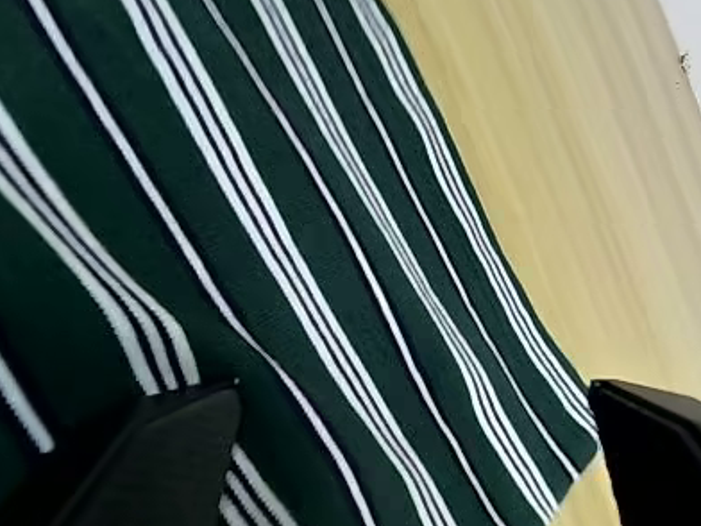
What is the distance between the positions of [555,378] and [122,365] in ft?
0.494

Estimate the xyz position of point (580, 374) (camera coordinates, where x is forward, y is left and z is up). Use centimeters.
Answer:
(20.4, -9.2, -4.4)

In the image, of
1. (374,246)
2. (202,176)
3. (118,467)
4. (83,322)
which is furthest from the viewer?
(374,246)

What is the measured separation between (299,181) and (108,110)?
0.043m

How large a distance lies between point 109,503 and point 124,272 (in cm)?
4.5

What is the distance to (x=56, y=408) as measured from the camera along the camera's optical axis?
0.082 metres

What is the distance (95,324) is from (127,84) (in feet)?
0.153

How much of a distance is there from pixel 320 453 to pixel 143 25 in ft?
0.295

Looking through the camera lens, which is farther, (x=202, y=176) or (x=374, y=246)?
(x=374, y=246)

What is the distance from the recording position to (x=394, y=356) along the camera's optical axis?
0.447ft

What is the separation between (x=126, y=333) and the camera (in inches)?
3.65

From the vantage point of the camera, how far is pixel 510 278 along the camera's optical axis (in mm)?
193

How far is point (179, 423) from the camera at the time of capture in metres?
0.078

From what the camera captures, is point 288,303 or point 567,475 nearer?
point 288,303

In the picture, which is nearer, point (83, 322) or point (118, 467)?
point (118, 467)

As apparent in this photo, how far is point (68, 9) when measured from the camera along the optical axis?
107 mm

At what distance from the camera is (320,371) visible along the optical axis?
0.117 metres

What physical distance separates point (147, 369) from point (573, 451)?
0.150 metres

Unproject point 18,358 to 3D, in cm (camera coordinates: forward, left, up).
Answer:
(8.1, 4.6, -1.4)

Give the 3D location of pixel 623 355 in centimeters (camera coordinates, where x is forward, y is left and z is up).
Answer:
(24.5, -13.1, -4.3)

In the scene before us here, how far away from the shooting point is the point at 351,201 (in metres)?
0.148

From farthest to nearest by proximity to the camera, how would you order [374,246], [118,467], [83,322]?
[374,246] → [83,322] → [118,467]

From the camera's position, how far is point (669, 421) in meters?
0.065
